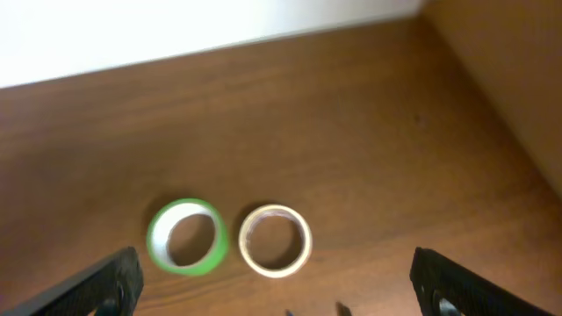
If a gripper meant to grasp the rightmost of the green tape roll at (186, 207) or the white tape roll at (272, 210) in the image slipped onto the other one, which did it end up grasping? the green tape roll
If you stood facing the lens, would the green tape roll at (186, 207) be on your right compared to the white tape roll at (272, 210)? yes
